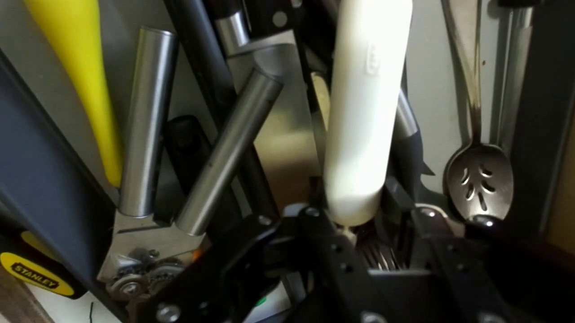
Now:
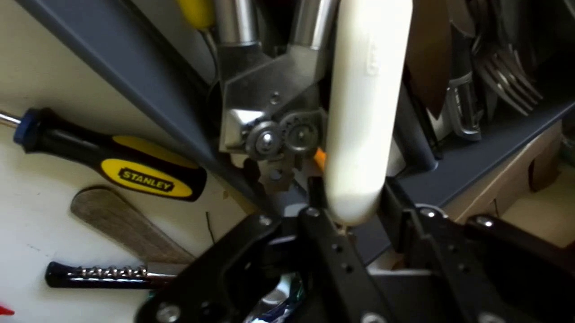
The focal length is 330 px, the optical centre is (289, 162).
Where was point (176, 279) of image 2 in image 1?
on the gripper
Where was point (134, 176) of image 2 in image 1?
[24, 270]
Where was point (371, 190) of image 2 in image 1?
moved
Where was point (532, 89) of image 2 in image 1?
hidden
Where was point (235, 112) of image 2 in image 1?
[117, 256]
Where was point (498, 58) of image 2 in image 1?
[374, 251]
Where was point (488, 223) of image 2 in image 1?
on the gripper
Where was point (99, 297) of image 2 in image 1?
out of view
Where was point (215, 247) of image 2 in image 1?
on the gripper
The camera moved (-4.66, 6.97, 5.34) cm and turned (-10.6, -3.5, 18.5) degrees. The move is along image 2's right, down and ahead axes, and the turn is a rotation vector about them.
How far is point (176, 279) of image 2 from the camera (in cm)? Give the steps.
Same point in image 1: it moves with the camera, so can't triangulate
Depth: about 9.1 cm
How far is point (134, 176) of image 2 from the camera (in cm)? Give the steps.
Same point in image 1: (24, 270)
Lens distortion: small
Corrected for the turn = (24, 270) rotated by (10.6, 3.5, -18.5) degrees = (103, 270)
Disparity in y = 270 - 176 = 94 px
Pixels from centre = 270 - 162 = 108 px
Depth = (focal length * move down - pixels from centre * move ahead) / disparity = (330 * 6.97 - 108 * 5.34) / 94 = (2300.1 - 576.72) / 94 = 1723.38 / 94 = 18.3 cm
